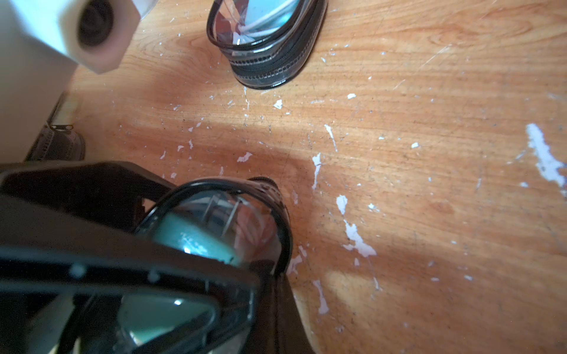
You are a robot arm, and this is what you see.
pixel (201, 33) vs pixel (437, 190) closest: pixel (437, 190)
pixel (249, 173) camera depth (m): 0.14
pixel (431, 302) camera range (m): 0.09
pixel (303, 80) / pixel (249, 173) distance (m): 0.08
